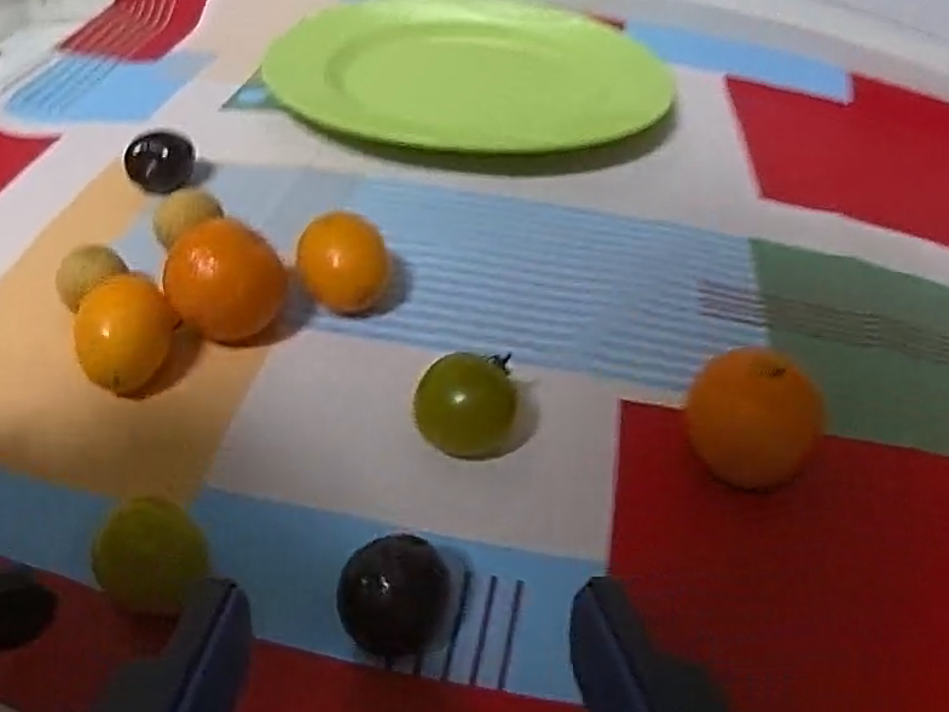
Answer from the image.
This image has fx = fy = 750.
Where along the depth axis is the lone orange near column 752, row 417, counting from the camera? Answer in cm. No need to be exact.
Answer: 18 cm
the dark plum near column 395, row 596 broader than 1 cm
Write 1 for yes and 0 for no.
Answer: 1
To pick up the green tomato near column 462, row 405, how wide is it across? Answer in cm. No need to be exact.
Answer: 3 cm
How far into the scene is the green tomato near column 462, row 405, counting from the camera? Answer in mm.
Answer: 196 mm
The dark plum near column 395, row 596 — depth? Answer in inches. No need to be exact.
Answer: 6 in
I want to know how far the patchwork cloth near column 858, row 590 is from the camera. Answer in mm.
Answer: 176 mm
